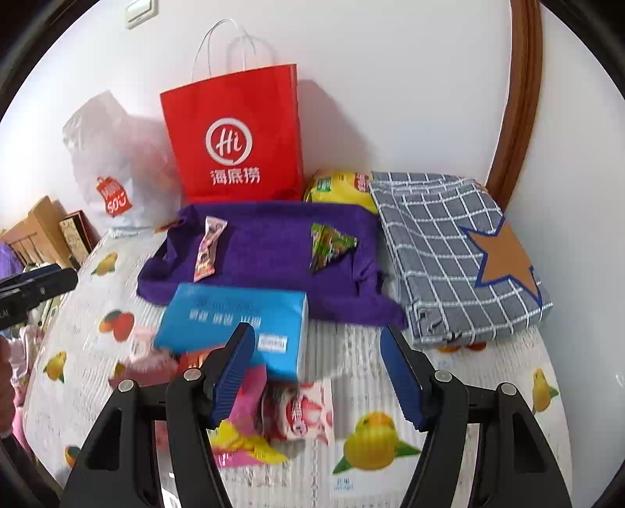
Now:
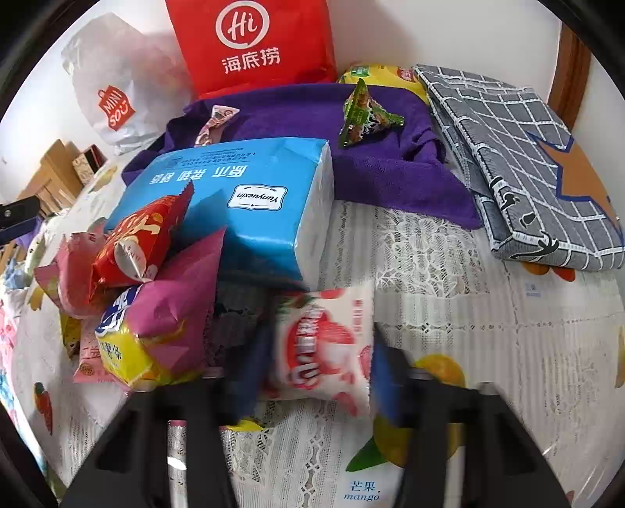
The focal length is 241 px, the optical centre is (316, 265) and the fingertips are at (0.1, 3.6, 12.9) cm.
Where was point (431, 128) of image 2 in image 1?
[374, 258]
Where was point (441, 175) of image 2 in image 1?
[377, 304]
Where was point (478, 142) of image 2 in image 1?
[407, 268]
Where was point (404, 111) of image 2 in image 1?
[357, 231]
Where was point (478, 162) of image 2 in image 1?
[406, 285]
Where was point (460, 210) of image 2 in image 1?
[391, 320]
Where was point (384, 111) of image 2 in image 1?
[342, 238]
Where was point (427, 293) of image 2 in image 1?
[368, 377]
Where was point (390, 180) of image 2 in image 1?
[344, 310]
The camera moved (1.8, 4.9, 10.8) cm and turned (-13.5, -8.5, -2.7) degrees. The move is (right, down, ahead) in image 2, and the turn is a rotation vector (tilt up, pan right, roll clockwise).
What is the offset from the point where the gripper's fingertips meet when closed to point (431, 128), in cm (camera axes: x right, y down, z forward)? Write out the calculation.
Same point in image 1: (374, 258)
Lens distortion: too large to triangulate
Depth by eye ~ 17.0 cm
Right of the camera ~ 10.1 cm
Down from the camera ~ -12.2 cm
From the fingertips = (right, down, depth) - fingertips = (10.1, -12.2, 17.0) - (0.1, 3.6, 12.9) = (10.0, -15.8, 4.1) cm
Between the fingers? no
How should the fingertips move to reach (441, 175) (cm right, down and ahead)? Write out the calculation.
Same point in image 1: (377, 304)
Lens distortion: too large to triangulate
Depth by eye ~ 14.3 cm
Right of the camera ~ 8.7 cm
Down from the camera ~ -6.3 cm
From the fingertips = (right, down, depth) - fingertips = (8.7, -6.3, 14.3) - (0.1, 3.6, 12.9) = (8.6, -9.9, 1.4) cm
Between the fingers? no
